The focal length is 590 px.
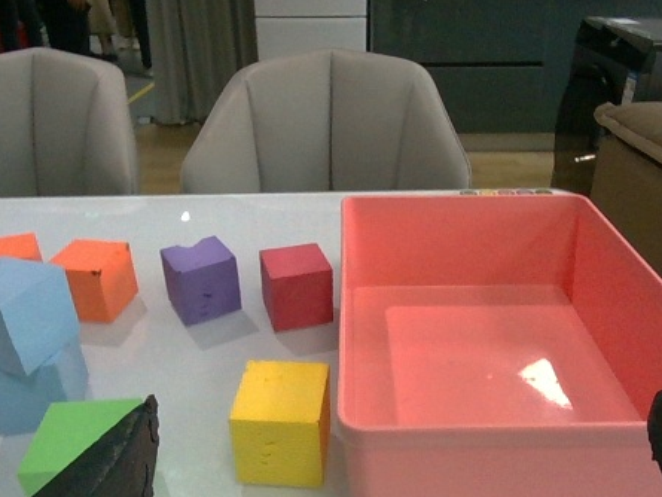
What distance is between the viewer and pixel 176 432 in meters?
0.454

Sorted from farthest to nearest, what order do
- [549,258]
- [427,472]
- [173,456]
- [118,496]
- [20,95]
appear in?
[20,95]
[549,258]
[173,456]
[427,472]
[118,496]

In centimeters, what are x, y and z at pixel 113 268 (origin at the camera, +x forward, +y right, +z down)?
(58.7, -21.6, 2.0)

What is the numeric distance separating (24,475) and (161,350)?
8.43 inches

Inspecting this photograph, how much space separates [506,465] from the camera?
0.326m

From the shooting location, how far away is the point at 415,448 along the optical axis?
0.320 metres

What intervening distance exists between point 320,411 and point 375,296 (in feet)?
0.844

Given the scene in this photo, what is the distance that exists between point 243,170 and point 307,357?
1.917 ft

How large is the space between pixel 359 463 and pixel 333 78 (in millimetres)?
889

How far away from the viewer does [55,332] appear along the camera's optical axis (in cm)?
44.1

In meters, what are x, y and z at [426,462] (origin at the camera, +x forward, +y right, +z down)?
(0.325, 0.053, 0.120)

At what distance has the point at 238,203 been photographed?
0.860m

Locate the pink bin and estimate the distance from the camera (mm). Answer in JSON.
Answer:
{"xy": [509, 485], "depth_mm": 335}

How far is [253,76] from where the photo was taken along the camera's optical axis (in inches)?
42.41

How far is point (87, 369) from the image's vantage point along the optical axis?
1.720 ft

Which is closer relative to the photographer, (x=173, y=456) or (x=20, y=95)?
(x=173, y=456)

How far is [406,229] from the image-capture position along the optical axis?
2.012 feet

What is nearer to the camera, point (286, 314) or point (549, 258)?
point (286, 314)
